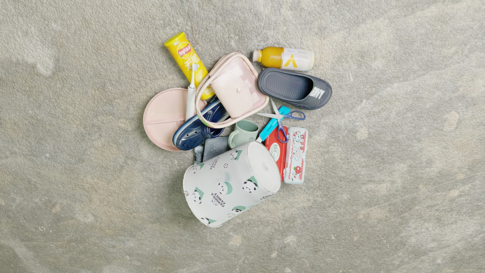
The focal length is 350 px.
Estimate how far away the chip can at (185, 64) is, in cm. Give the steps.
Edge pixels: (172, 36), (210, 97)
Physical span across the view ~ 22.5 cm
Span in the image = sqrt((210 - 172)**2 + (97 - 36)**2) = 72 px
Depth = focal length * physical span / span in the image = 350 * 22.5 / 72 = 109.4 cm
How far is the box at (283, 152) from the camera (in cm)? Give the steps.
Edge pixels: (284, 126), (285, 183)
Physical span across the view ~ 19.7 cm
Span in the image = sqrt((285 - 284)**2 + (183 - 126)**2) = 57 px
Depth = focal length * physical span / span in the image = 350 * 19.7 / 57 = 121.0 cm
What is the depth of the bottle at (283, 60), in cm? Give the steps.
Edge pixels: (252, 55), (314, 61)
Physical span across the view ~ 19.3 cm
Span in the image = sqrt((314 - 252)**2 + (61 - 55)**2) = 62 px
Depth = focal length * physical span / span in the image = 350 * 19.3 / 62 = 109.0 cm
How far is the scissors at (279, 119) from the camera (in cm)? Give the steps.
Edge pixels: (257, 114), (304, 114)
Physical span across the view ~ 16.0 cm
Span in the image = 304 - 257 = 47 px
Depth = focal length * physical span / span in the image = 350 * 16.0 / 47 = 119.1 cm
